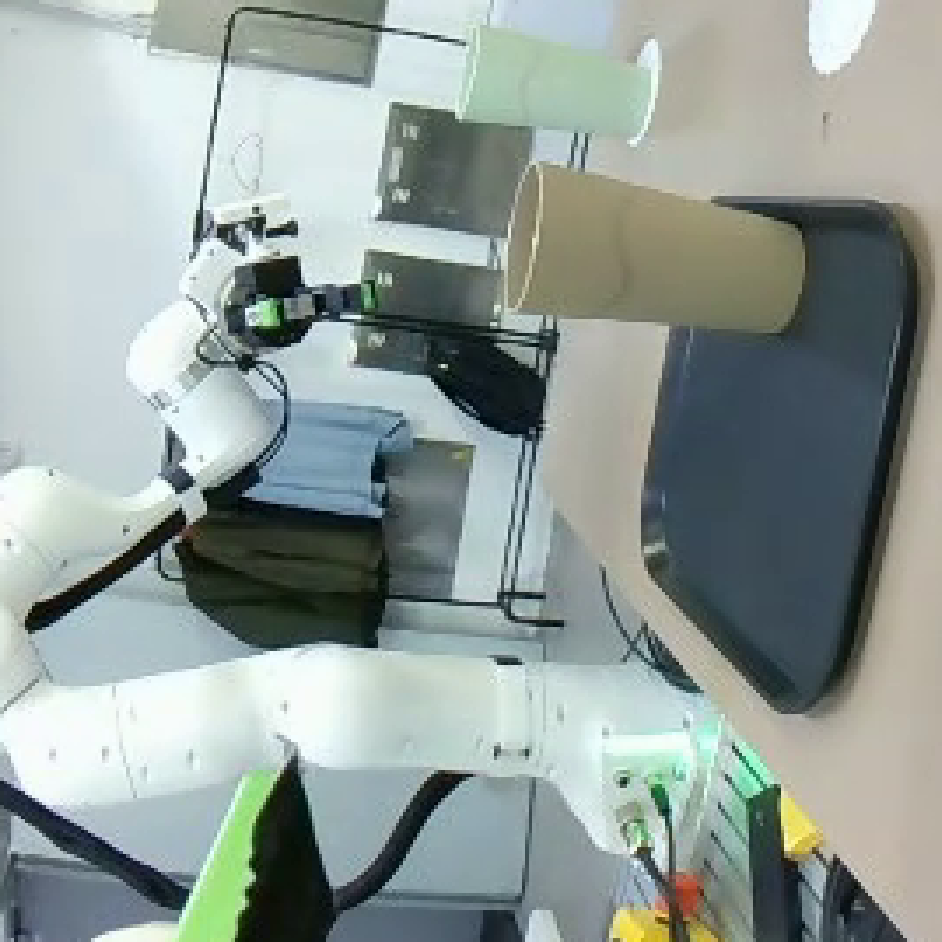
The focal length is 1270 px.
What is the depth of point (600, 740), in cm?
112.8
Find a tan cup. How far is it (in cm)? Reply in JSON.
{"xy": [600, 246], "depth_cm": 66.2}
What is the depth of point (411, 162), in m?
4.289
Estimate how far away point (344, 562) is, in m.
4.221
